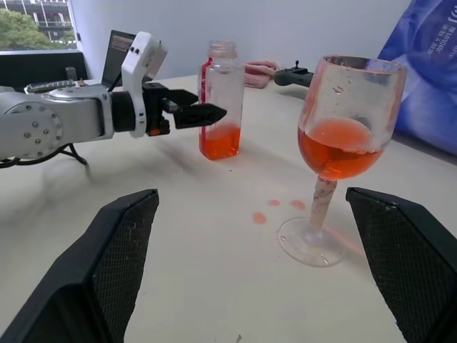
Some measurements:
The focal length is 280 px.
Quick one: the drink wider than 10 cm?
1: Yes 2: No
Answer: 2: No
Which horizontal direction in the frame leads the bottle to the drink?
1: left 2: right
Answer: 2: right
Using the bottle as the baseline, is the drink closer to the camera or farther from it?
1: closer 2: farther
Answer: 1: closer
